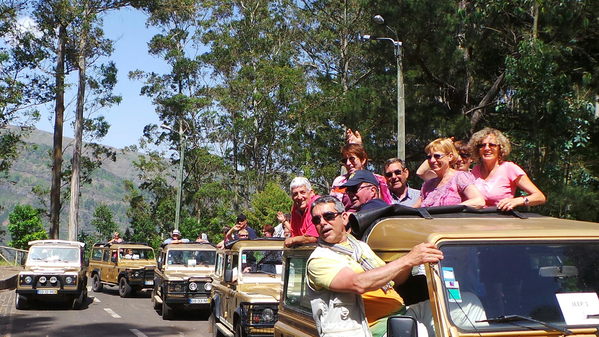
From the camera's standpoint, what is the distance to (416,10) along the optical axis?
19.0m

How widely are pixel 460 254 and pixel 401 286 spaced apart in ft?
1.96

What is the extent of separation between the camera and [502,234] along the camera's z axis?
3.34 metres

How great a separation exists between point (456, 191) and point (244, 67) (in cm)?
3670

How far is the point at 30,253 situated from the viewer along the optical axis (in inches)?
679

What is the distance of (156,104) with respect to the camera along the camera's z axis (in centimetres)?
4597

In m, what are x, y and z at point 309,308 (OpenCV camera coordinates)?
(0.07, 0.97, 4.50)

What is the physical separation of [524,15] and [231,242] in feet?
35.9

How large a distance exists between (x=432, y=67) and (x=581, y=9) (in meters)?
4.79

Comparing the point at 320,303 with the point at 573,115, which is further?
the point at 573,115

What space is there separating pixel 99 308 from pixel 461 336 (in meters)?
15.8

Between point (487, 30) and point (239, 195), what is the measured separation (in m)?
29.2

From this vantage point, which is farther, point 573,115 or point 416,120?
point 416,120

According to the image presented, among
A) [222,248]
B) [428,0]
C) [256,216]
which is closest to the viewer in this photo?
[222,248]

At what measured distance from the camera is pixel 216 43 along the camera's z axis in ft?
139

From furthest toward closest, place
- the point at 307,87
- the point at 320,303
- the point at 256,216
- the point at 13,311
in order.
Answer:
the point at 307,87 → the point at 256,216 → the point at 13,311 → the point at 320,303

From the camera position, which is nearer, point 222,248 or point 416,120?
point 222,248

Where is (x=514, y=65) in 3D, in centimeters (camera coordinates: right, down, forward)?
(537, -258, 1665)

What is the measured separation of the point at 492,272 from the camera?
10.6ft

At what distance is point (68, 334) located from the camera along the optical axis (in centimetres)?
1245

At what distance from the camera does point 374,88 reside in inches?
989

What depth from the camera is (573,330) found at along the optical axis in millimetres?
3100

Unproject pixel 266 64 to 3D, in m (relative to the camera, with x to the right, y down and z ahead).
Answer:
(-2.04, -6.35, 39.74)
